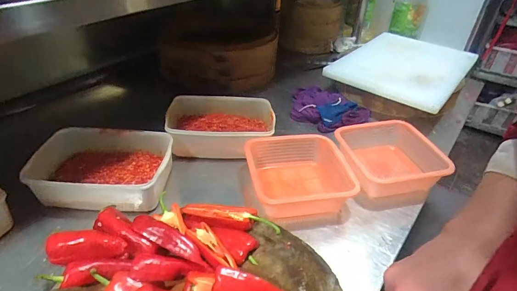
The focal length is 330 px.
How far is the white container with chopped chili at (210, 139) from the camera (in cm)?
84.8
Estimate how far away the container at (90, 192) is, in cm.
69.7
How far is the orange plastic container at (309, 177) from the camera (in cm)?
71.7
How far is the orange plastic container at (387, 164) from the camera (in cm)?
77.3
